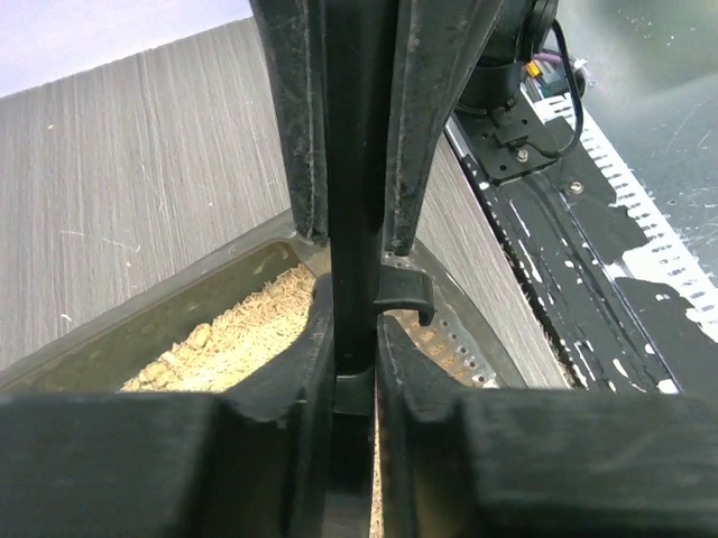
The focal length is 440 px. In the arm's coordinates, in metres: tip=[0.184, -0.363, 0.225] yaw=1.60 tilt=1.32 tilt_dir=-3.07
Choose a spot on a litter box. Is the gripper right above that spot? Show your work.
Litter box: pixel (106, 352)
Spot straight below the gripper: (353, 320)
Offset right in the image ~ -0.216 m
Offset up in the image ~ 0.034 m, ignoring height (the point only appears below the landing spot because of the viewpoint)
Image right, in the arm's axes = (cos(yaw), sin(yaw)) = (cos(1.60), sin(1.60)) = (-0.029, 1.000)
Image up, in the arm's axes = (-sin(yaw), cos(yaw)) = (-1.000, -0.029)
Move = offset right * image right + offset up * image up = -0.216 * (-0.029, 1.000) + 0.034 * (-1.000, -0.029) = (-0.028, -0.217) m
New position = tip + move = (0.184, -0.363) + (-0.028, -0.217) = (0.156, -0.580) m
Length of the move = sqrt((-0.028)**2 + (-0.217)**2) = 0.219 m
Lined up (within 0.02 m)? 0.219 >= 0.02, so no
